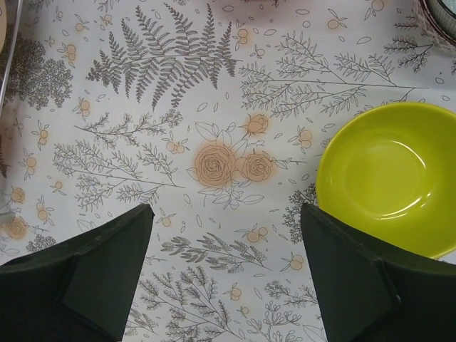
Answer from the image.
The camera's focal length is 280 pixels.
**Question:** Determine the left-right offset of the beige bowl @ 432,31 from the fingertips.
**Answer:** Maybe 5.2 inches right.

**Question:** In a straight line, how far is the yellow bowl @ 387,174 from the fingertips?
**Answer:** The yellow bowl @ 387,174 is 6.2 inches away.

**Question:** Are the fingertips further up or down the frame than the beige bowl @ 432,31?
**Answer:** In the frame, the fingertips appear further down.

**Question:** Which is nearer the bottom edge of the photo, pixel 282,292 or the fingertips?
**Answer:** Pixel 282,292 is nearer the bottom of the photo than the fingertips.

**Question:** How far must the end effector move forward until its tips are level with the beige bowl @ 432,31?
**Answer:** Roughly 4.0 inches ahead of the tips.

